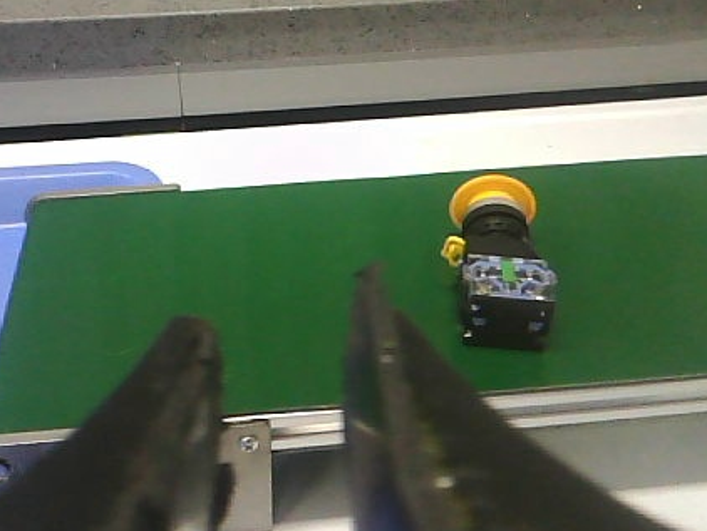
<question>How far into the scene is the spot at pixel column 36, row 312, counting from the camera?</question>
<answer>356 millimeters</answer>
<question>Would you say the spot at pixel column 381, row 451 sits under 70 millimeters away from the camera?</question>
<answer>no</answer>
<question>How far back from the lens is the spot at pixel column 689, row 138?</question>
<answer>602 millimeters</answer>
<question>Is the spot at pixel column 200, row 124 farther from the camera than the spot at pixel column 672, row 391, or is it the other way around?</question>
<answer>the spot at pixel column 200, row 124</answer>
